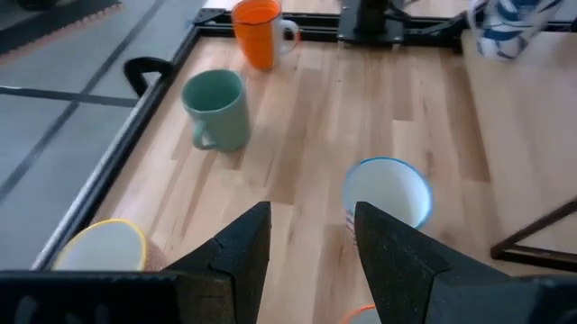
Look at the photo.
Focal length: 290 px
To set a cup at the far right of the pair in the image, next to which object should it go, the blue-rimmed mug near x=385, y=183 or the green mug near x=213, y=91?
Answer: the blue-rimmed mug
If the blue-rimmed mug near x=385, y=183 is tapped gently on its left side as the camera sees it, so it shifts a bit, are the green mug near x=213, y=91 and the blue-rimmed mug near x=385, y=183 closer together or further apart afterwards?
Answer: further apart
